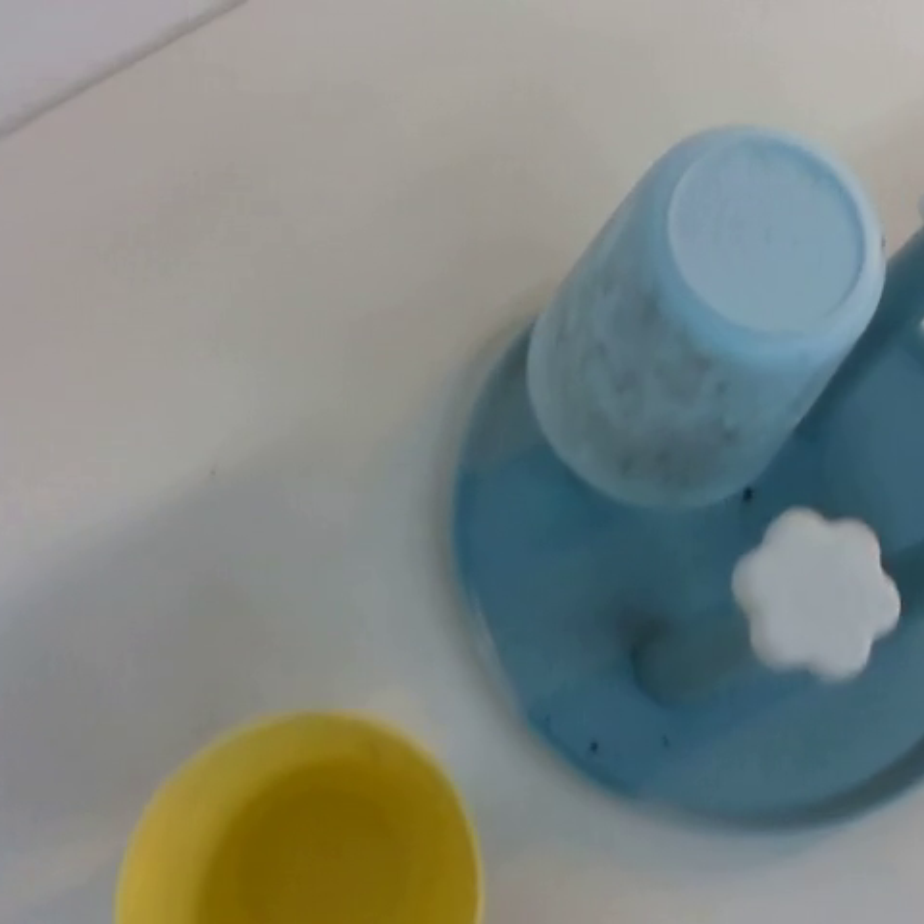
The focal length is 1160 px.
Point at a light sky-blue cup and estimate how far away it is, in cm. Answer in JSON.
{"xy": [711, 308], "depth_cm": 26.7}
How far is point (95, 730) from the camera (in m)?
0.353
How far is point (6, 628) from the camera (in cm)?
35.9
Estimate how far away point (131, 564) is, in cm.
37.1
